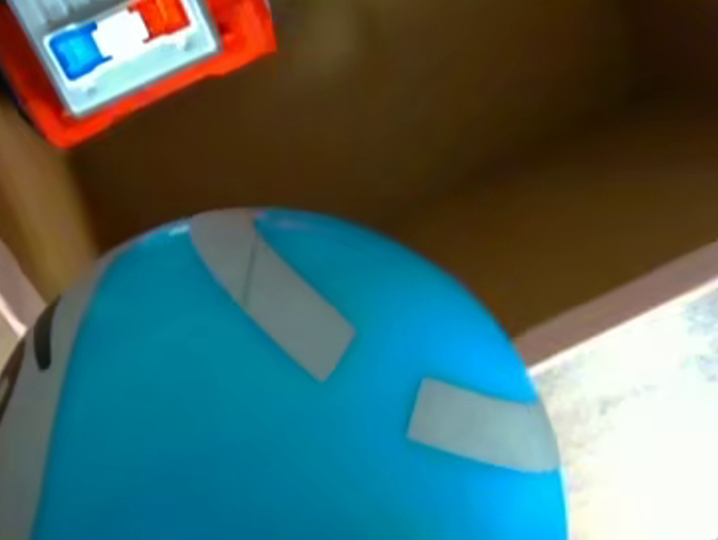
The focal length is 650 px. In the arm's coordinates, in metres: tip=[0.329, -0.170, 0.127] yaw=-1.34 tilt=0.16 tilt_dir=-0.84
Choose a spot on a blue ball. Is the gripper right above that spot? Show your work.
Blue ball: at (264, 457)
Where the gripper would land: (217, 235)
Gap right in the image: about -0.004 m
Gap up in the image: about 0.032 m, ignoring height (the point only appears below the landing spot because of the viewpoint)
Image right, in the arm's axes = (cos(yaw), sin(yaw)) = (cos(-1.34), sin(-1.34)) = (0.229, -0.973)
Image up, in the arm's axes = (-sin(yaw), cos(yaw)) = (0.973, 0.229)
Move = gap right * image right + gap up * image up = -0.004 * (0.229, -0.973) + 0.032 * (0.973, 0.229) = (0.030, 0.011) m
Target = tip + move = (0.329, -0.170) + (0.030, 0.011) = (0.359, -0.159) m
Length of the move = sqrt(0.030^2 + 0.011^2) = 0.032 m
Lined up (within 0.02 m)? 0.032 >= 0.02, so no
